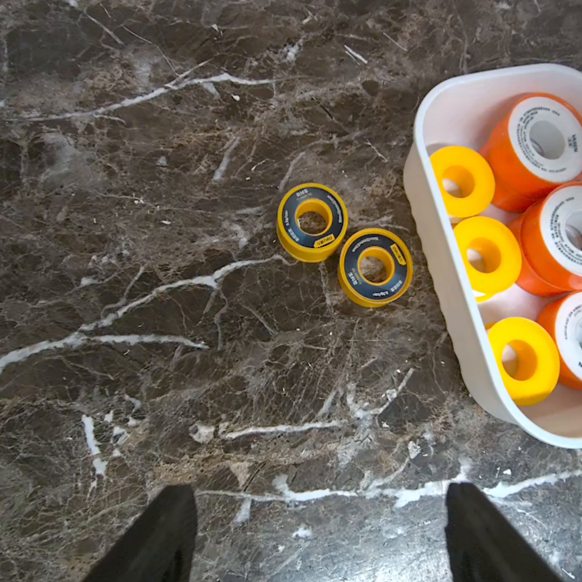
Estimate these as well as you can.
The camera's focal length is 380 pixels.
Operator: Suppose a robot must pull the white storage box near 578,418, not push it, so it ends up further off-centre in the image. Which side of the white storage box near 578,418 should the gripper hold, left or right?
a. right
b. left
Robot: a
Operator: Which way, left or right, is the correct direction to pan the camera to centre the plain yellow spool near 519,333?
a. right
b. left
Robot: a
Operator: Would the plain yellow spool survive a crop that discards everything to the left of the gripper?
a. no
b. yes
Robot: b
